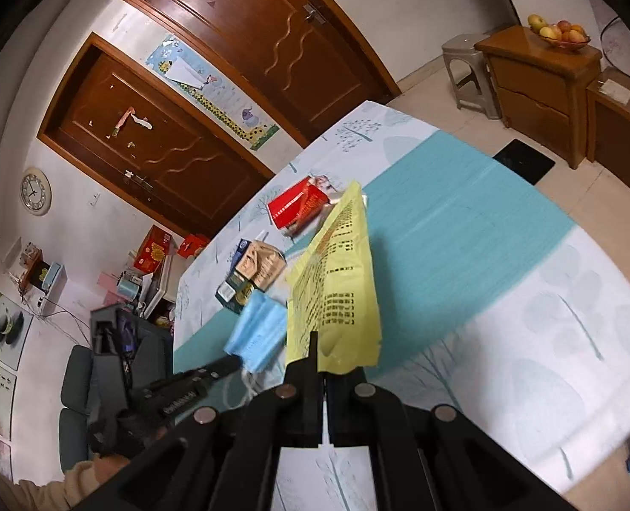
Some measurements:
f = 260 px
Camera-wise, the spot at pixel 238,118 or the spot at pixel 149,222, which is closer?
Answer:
the spot at pixel 238,118
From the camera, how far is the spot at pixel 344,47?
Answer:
about 1.55m
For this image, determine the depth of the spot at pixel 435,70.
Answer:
about 1.59m
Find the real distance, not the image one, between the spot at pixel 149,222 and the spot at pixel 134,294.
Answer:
about 0.62m
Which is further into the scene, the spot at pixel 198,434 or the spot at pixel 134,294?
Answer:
the spot at pixel 134,294
